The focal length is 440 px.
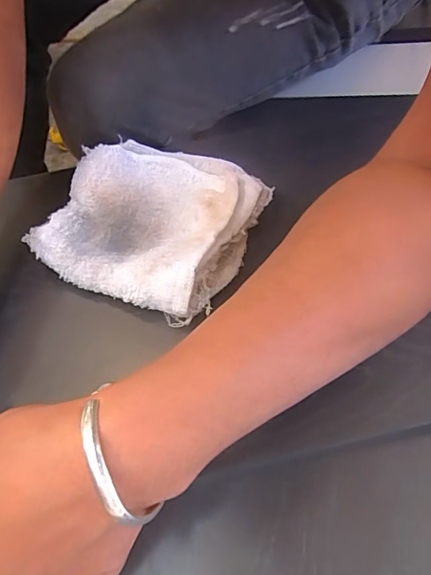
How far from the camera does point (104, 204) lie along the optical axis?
1.095 feet

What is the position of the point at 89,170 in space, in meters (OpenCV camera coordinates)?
(-0.098, -0.091, 0.343)

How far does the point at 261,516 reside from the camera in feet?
0.788

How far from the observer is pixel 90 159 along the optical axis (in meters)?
0.351

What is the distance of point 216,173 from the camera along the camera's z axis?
13.75 inches

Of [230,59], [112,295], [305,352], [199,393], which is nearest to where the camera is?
[199,393]

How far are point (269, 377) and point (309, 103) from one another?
332mm

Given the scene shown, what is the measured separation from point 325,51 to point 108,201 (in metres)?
0.283

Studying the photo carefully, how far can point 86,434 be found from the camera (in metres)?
0.176

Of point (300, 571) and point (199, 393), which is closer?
point (199, 393)

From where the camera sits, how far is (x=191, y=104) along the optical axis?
0.406 metres

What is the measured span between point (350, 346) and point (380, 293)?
29 millimetres

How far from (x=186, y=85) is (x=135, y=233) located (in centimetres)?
15.9

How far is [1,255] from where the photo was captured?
36.2 cm

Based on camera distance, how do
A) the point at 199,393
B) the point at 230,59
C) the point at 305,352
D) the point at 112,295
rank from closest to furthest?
the point at 199,393, the point at 305,352, the point at 112,295, the point at 230,59

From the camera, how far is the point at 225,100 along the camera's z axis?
1.370 feet

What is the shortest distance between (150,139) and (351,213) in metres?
0.235

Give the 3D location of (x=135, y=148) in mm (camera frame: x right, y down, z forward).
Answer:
(-67, -117, 367)

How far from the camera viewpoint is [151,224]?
33.8 cm

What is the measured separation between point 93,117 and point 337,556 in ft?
1.209

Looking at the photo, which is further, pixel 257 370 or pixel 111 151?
pixel 111 151

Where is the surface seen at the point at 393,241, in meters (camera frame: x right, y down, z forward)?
(0.087, -0.022, 0.215)

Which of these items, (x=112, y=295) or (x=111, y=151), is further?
(x=111, y=151)
